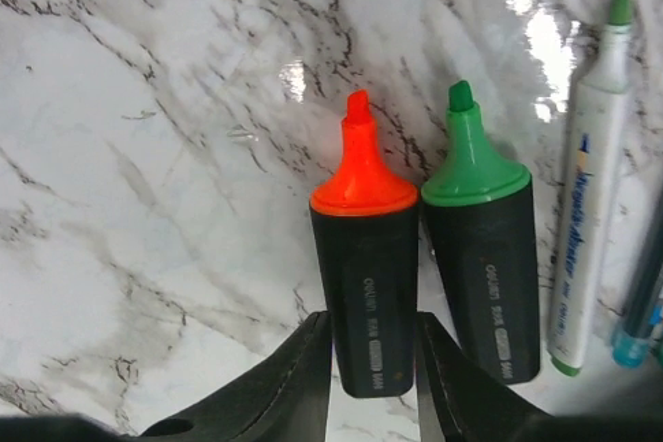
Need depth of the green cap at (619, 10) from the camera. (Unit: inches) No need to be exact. The camera is 4 inches from the green cap at (619, 10).
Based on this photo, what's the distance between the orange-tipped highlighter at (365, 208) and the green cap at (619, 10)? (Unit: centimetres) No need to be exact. About 7 centimetres.
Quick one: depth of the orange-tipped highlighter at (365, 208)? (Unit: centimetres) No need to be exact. It's 13 centimetres away.
